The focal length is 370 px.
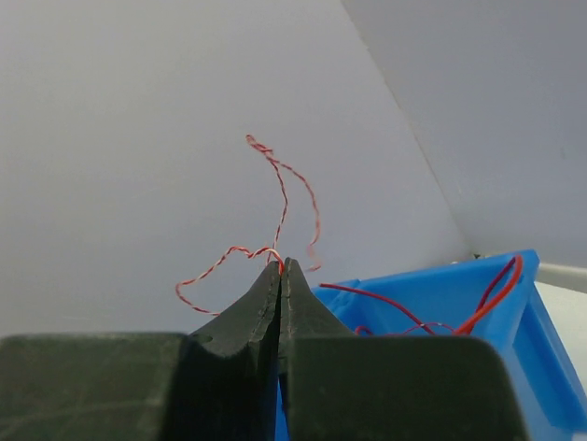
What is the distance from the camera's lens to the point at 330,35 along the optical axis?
52.5 cm

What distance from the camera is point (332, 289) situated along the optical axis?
35.1 cm

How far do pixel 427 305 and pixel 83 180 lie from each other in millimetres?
433

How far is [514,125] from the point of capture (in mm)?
375

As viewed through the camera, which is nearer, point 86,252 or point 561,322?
point 561,322

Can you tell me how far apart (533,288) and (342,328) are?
203mm

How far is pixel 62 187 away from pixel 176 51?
9.02 inches

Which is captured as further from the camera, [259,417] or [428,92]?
[428,92]

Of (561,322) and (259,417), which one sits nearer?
(259,417)

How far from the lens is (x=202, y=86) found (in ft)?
1.623

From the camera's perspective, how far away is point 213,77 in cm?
49.7

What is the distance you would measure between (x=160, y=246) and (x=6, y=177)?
0.667ft

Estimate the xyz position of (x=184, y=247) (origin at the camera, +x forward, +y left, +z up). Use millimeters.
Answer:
(496, 146, -36)

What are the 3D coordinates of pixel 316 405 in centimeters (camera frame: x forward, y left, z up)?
(3.0, -0.2, -1.5)

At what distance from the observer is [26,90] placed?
0.457 meters

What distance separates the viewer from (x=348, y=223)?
21.01 inches

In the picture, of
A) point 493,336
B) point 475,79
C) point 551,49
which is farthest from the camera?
point 475,79

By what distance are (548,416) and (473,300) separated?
85 mm

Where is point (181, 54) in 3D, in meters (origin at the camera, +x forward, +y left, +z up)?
(0.489, 0.149, 0.220)

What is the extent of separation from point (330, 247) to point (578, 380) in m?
0.328

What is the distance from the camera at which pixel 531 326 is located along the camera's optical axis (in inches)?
8.71

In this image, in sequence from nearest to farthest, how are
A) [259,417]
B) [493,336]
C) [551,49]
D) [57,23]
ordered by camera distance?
[259,417]
[493,336]
[551,49]
[57,23]

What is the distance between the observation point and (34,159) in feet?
1.512
